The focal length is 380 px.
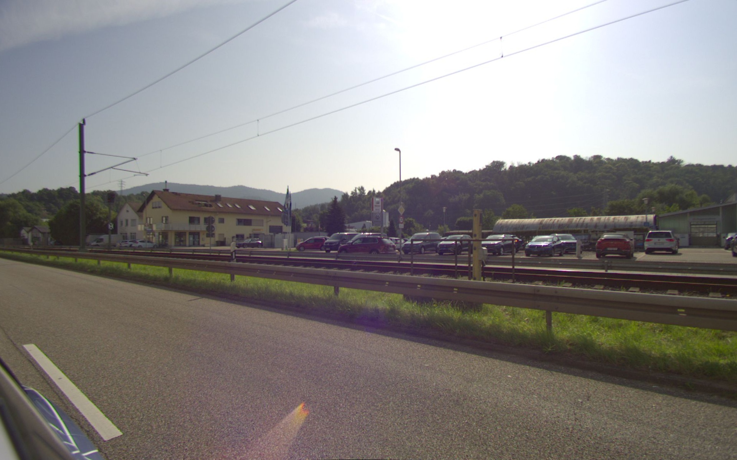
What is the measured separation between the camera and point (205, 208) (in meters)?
73.8

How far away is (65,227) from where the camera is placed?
7935 cm

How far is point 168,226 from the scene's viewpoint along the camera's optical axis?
65.4 metres

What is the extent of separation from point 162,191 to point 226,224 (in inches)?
486

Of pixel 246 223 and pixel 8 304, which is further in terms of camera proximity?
pixel 246 223

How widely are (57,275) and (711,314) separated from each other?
68.2ft

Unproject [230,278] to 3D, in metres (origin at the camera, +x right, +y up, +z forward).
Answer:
(-4.15, -1.53, 12.01)

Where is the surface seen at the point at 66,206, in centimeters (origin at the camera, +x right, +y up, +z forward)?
(-6113, 440, 7917)

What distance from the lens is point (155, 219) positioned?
68167mm

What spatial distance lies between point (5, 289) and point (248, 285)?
894 cm

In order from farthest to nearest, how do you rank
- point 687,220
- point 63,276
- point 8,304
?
point 687,220 > point 63,276 > point 8,304

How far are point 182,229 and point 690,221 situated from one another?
74219 millimetres

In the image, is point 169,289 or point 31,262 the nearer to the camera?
point 169,289

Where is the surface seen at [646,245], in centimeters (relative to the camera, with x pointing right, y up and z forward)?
(2004, -119, 2707)

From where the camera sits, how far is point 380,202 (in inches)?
1376

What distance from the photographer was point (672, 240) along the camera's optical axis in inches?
1027

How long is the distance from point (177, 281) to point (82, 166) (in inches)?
887

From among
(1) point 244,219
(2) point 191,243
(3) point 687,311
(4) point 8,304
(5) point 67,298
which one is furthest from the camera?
(1) point 244,219

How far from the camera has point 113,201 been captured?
137 ft

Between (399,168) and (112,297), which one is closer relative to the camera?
(112,297)

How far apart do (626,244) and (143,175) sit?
34.2 metres

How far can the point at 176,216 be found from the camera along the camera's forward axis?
6576cm

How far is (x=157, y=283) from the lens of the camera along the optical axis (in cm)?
1190
